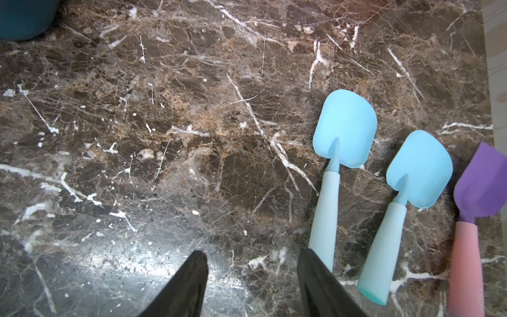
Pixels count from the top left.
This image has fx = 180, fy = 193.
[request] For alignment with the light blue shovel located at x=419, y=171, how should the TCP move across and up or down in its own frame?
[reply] right 20.2 cm, down 2.2 cm
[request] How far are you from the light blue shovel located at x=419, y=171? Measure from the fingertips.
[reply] 23.9 cm
